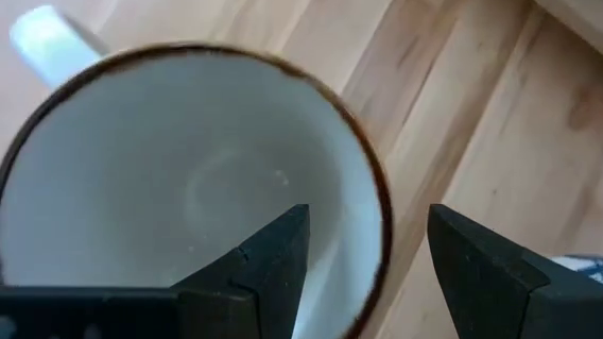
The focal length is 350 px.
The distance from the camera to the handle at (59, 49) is 92 mm.
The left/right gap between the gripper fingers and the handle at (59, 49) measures 86 mm left.
